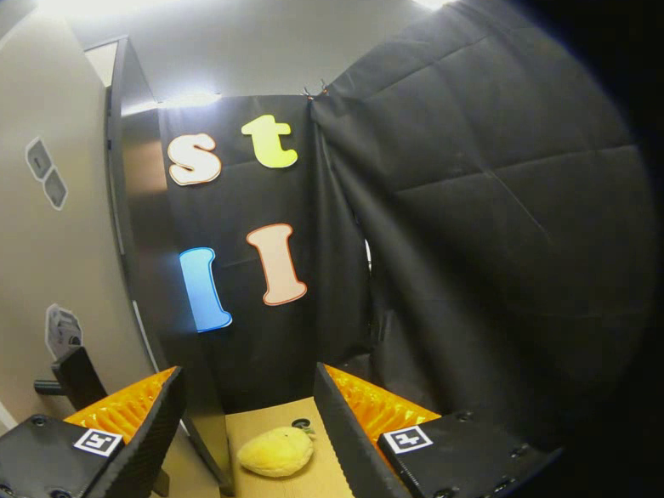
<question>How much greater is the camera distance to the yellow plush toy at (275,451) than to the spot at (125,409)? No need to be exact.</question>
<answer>38cm</answer>
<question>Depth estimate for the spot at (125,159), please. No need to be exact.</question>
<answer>24cm</answer>
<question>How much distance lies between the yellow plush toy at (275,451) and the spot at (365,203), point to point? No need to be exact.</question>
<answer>87cm</answer>
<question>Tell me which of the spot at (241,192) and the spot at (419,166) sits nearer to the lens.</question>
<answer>the spot at (419,166)</answer>
